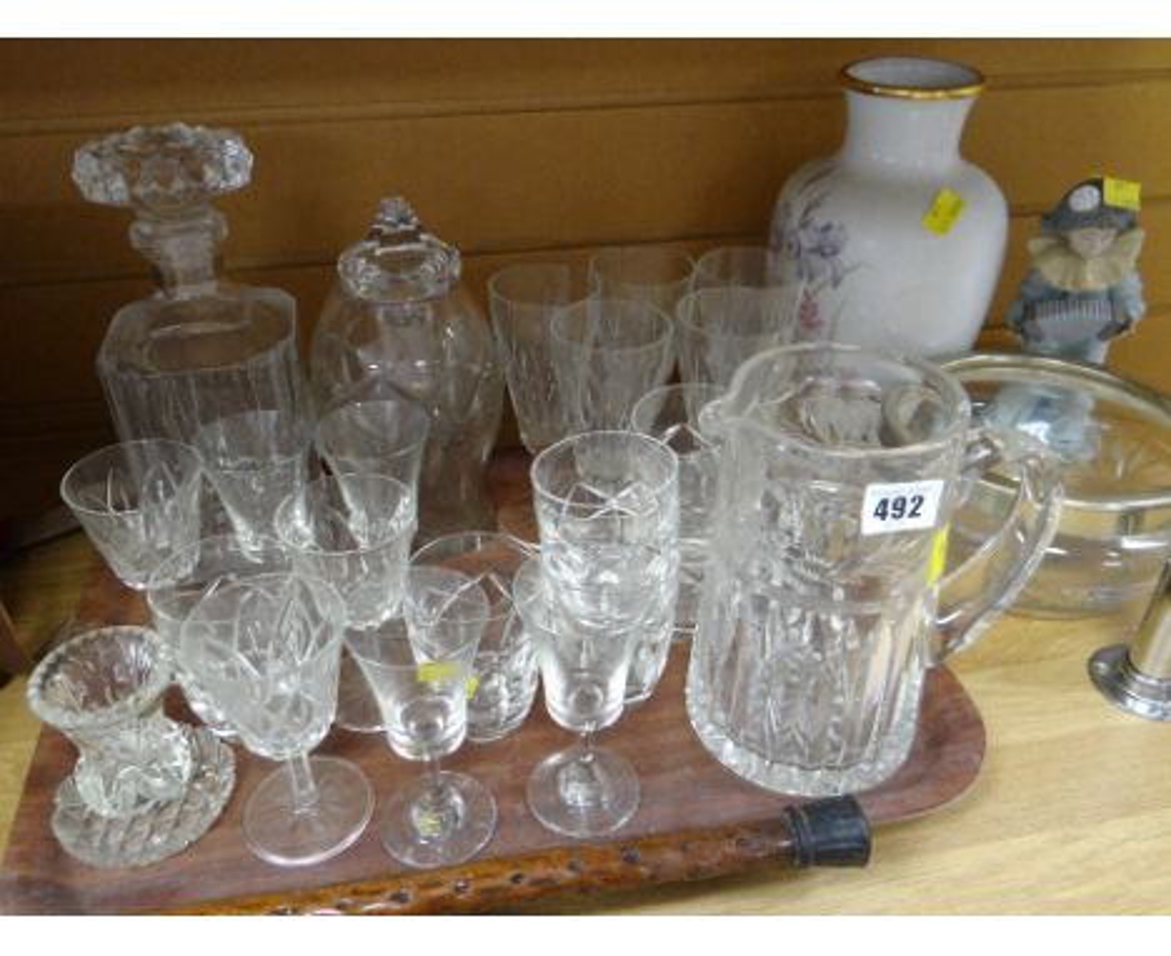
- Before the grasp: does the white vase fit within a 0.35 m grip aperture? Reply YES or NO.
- YES
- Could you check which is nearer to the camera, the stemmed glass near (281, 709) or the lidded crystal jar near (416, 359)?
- the stemmed glass
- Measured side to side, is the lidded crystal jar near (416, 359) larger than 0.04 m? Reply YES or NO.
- YES
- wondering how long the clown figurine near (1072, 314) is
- approx. 0.138 m
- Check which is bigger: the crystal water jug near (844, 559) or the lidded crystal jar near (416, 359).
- the crystal water jug
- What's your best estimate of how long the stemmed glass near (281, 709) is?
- approx. 0.121 m
